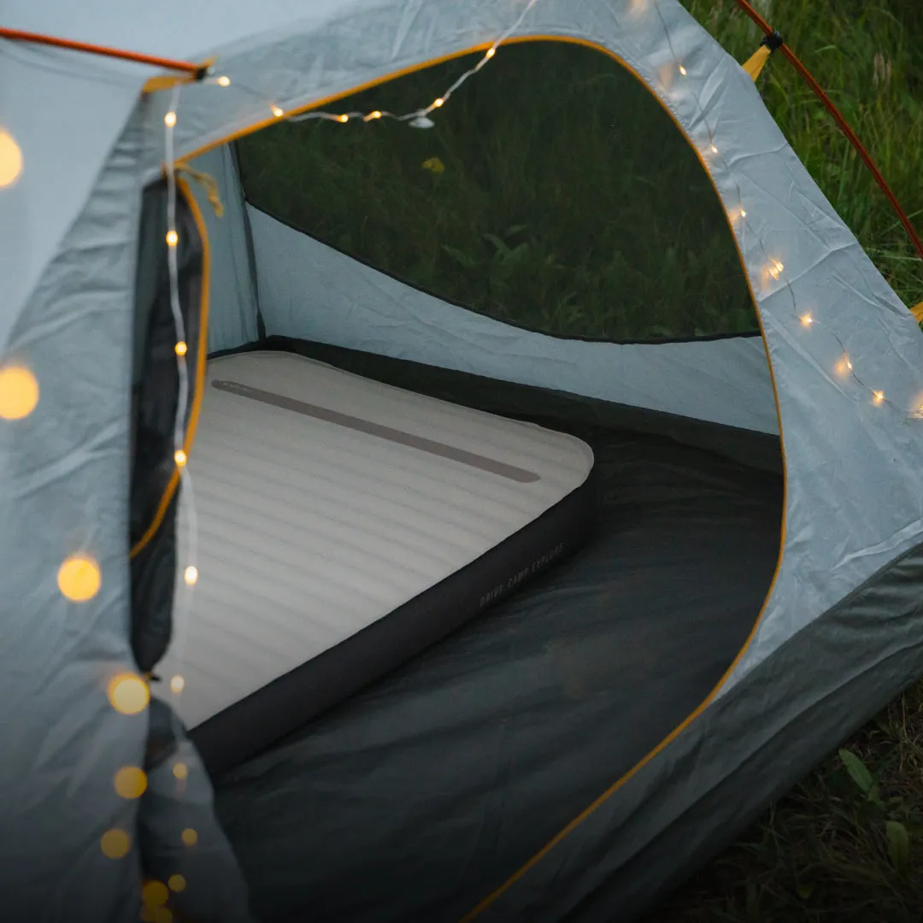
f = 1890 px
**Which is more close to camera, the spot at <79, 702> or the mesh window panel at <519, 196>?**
Closer: the spot at <79, 702>

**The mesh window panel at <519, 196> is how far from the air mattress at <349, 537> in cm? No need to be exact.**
Looks like 72 cm.

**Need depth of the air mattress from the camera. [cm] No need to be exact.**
It's about 288 cm away.

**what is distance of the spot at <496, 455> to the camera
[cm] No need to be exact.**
309 cm or so.

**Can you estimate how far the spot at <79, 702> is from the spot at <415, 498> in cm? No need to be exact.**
It comes to 97 cm.

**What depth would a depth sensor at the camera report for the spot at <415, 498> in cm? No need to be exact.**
Approximately 297 cm.

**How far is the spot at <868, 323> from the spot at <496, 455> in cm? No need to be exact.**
roughly 66 cm

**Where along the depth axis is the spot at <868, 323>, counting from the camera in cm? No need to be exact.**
Around 276 cm.

